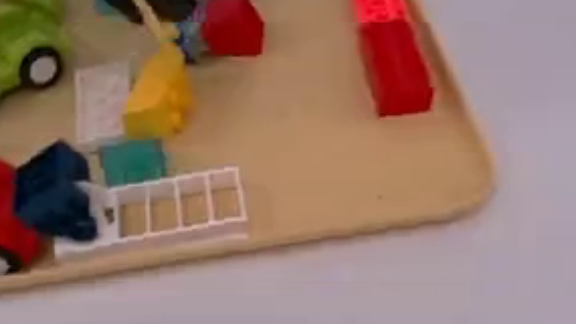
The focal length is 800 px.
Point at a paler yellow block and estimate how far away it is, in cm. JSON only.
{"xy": [156, 110], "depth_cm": 43.6}
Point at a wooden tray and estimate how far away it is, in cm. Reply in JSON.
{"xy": [326, 167], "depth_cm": 43.8}
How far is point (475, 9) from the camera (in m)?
0.528
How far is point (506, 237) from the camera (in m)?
0.402
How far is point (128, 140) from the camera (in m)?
0.444
